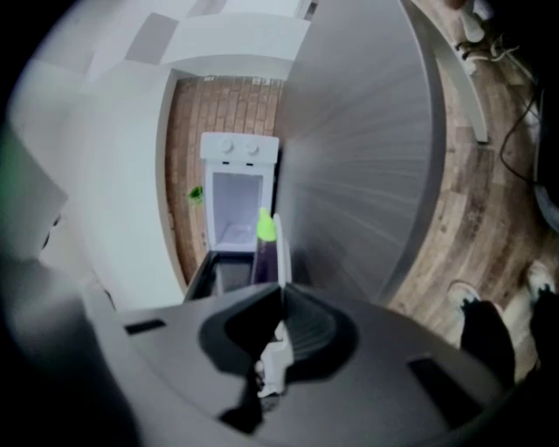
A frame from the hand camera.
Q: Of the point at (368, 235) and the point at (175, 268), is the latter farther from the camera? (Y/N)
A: Y
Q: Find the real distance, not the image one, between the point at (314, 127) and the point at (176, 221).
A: Approximately 993 millimetres
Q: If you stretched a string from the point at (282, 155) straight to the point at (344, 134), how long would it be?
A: Approximately 310 millimetres
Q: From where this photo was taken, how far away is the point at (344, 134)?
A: Approximately 103 millimetres
